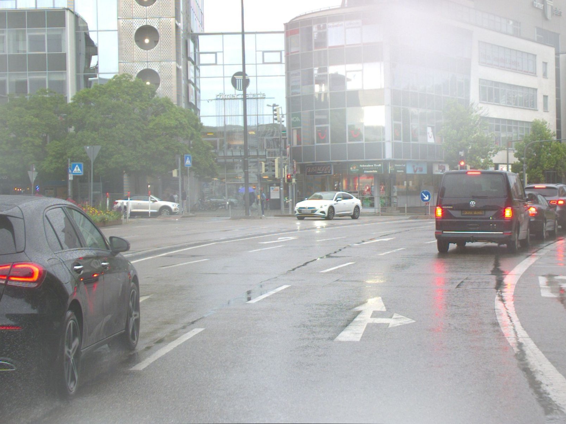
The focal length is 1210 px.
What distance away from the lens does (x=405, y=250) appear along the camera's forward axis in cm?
2653

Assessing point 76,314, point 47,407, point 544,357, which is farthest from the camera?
point 544,357

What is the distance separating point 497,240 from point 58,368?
2416cm

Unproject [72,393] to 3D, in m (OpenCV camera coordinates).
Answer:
(-1.30, 1.12, 7.50)

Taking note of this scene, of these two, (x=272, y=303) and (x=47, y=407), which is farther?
(x=272, y=303)

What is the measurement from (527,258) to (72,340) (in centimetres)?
1724

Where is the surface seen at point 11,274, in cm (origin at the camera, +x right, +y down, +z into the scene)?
(-170, 39, 759)

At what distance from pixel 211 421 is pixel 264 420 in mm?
342

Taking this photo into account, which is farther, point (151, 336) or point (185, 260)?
point (185, 260)

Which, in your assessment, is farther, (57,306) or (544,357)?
(544,357)

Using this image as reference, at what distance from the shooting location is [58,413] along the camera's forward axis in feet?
25.5

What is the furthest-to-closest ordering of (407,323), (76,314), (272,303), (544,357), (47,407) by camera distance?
(272,303), (407,323), (544,357), (76,314), (47,407)

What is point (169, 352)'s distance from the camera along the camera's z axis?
1067cm

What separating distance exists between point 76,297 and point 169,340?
3459 mm

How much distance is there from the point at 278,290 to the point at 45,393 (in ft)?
31.5

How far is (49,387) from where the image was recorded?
769 cm

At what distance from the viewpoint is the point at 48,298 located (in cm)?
780

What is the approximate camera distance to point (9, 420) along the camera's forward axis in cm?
742

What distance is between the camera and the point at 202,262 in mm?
22909

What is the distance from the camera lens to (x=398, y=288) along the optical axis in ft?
56.4

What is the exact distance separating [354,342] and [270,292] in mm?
5302

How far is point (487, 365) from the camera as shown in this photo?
9.87 m

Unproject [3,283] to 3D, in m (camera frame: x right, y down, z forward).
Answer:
(-1.75, 0.44, 7.57)
